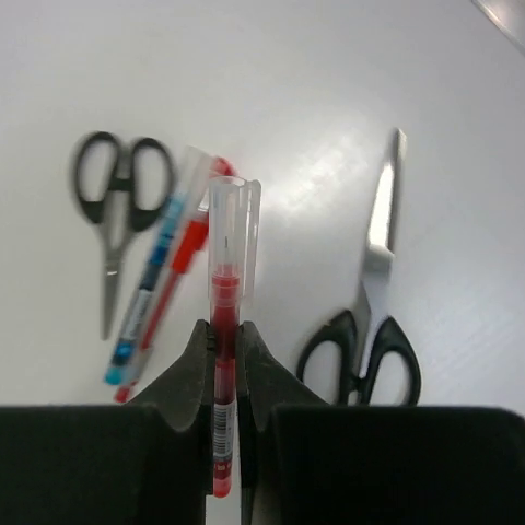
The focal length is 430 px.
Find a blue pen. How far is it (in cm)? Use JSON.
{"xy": [198, 163], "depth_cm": 23.2}
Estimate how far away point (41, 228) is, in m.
0.248
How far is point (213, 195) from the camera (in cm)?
22.7
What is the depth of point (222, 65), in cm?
22.9
